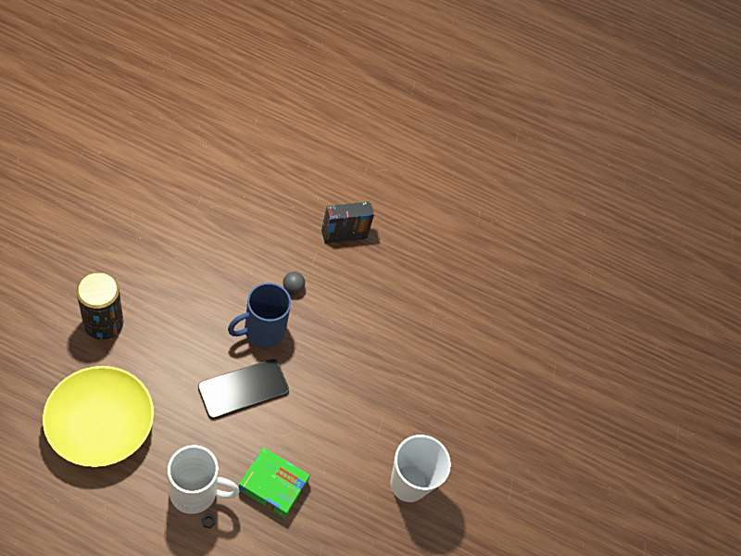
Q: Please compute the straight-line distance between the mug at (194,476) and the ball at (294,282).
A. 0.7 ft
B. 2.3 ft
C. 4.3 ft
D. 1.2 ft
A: D
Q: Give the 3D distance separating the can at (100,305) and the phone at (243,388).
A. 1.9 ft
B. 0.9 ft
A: B
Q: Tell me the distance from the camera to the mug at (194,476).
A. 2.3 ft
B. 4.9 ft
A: B
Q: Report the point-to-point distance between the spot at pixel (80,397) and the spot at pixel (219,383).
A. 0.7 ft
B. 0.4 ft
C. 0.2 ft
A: A
